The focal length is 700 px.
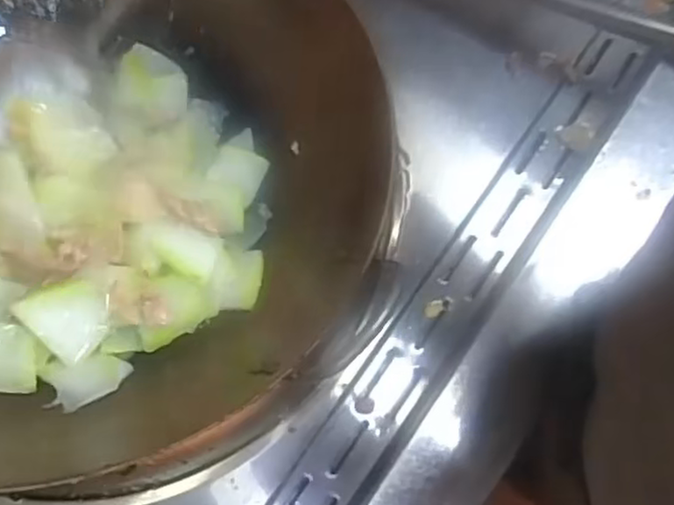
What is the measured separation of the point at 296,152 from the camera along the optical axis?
555 millimetres

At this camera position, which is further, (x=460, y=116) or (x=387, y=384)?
(x=460, y=116)

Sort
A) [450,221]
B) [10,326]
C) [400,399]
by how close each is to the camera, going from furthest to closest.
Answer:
1. [450,221]
2. [400,399]
3. [10,326]

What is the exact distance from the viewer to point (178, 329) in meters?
0.497

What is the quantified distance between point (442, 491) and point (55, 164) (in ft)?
1.180

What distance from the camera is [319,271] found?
47.2 centimetres

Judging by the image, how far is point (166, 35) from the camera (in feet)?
2.033

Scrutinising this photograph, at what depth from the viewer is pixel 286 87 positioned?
1.881 ft

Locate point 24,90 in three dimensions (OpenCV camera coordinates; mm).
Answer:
(-216, -111, 476)

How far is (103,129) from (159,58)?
12.3cm

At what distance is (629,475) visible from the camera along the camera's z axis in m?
0.357

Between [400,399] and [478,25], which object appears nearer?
[400,399]

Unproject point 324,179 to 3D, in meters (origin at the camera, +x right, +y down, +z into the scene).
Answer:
(-0.010, -0.052, 0.522)

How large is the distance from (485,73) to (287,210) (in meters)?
0.261

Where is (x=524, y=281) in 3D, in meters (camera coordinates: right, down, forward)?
(0.142, 0.024, 0.553)

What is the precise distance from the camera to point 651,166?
58.5cm

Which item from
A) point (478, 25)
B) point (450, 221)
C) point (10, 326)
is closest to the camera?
point (10, 326)

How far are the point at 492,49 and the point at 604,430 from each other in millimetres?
413

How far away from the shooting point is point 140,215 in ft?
1.735

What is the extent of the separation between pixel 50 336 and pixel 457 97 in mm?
418

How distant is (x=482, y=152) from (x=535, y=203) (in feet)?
0.217

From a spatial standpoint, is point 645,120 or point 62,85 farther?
point 645,120

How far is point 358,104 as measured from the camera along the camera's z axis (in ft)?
1.712
